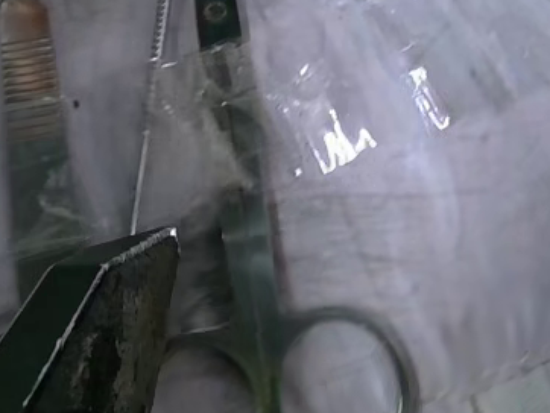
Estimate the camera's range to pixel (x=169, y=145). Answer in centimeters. about 11.1 centimeters
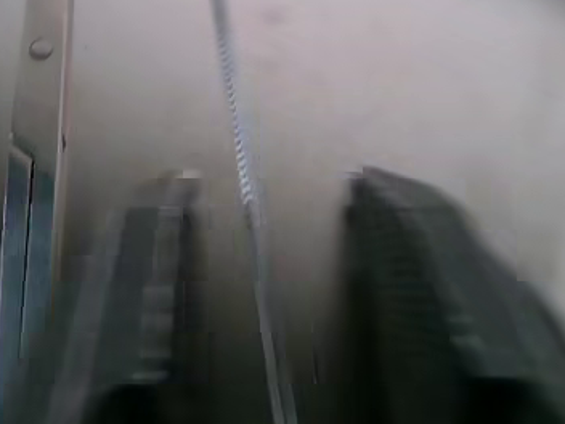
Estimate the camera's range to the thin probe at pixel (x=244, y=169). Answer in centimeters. about 10.5 centimeters
